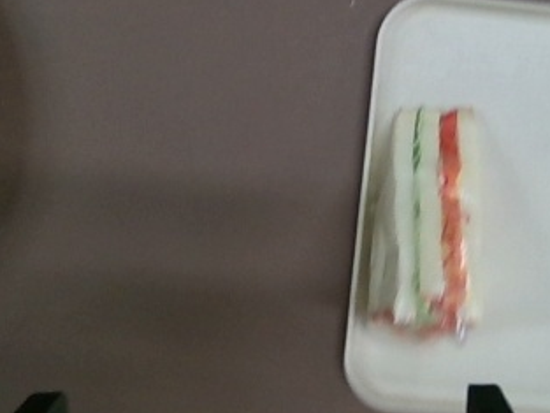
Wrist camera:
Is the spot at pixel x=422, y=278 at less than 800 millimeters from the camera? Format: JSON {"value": true}
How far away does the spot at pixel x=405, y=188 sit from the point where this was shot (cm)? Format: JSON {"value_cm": 42.2}
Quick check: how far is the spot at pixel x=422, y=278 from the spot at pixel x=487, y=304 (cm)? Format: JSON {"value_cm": 5.6}
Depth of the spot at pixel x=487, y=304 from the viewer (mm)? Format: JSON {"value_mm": 435}
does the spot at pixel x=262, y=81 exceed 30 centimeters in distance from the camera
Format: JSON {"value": true}
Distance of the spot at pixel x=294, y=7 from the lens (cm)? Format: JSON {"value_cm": 42.7}
